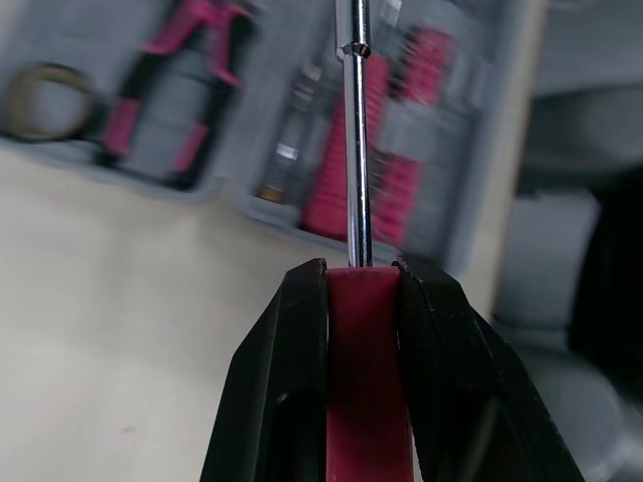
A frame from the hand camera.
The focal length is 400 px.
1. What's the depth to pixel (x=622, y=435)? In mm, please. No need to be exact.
about 254 mm
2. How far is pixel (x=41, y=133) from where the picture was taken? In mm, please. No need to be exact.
about 190 mm
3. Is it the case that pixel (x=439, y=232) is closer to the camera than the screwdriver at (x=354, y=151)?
no
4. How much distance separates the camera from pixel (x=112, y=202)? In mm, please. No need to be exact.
about 194 mm
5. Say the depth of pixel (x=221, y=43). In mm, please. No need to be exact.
about 202 mm
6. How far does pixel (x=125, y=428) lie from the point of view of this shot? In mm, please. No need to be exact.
about 178 mm
